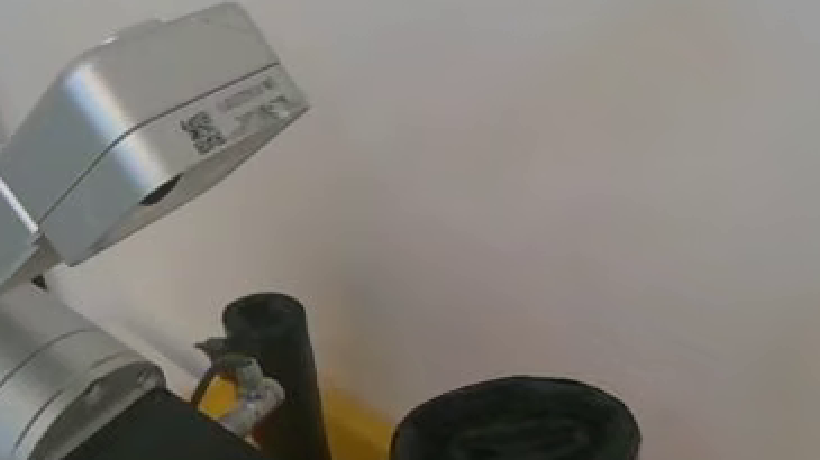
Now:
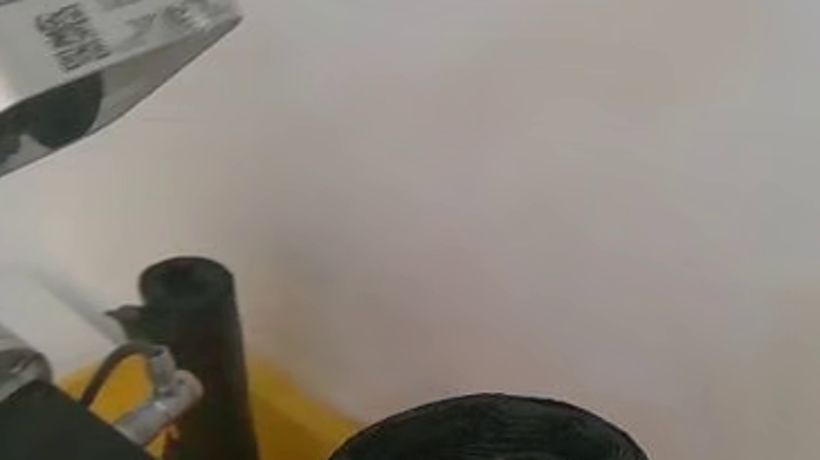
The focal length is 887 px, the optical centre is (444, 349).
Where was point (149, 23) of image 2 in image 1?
[249, 118]
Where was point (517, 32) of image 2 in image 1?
[536, 83]
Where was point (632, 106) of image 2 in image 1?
[636, 140]
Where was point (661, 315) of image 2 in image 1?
[676, 319]
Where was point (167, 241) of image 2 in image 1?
[243, 283]
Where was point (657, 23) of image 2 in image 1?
[650, 69]
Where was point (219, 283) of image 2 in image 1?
[292, 315]
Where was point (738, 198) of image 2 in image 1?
[730, 213]
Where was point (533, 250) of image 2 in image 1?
[563, 269]
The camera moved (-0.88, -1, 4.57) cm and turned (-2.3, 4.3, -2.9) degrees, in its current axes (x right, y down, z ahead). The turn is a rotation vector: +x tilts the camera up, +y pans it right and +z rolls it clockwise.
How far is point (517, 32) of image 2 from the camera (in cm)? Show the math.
Same point in image 1: (536, 83)
Lens distortion: small
Corrected for the turn = (536, 83) rotated by (2.3, -4.3, 2.9) degrees = (484, 49)
Disparity in x = 484 - 517 = -33 px
Pixels from centre = 484 - 444 = 40 px
Depth = (focal length * move right - pixels from centre * move ahead) / disparity = (887 * (-0.88) - 40 * 4.57) / (-33) = (-780.56 - 182.8) / (-33) = -963.36 / (-33) = 29.2 cm
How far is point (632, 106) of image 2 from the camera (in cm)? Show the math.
Same point in image 1: (636, 140)
Lens distortion: small
Corrected for the turn = (636, 140) rotated by (2.3, -4.3, 2.9) degrees = (580, 114)
Disparity in x = 580 - 632 = -52 px
Pixels from centre = 580 - 444 = 136 px
Depth = (focal length * move right - pixels from centre * move ahead) / disparity = (887 * (-0.88) - 136 * 4.57) / (-52) = (-780.56 - 621.52) / (-52) = -1402.08 / (-52) = 27.0 cm
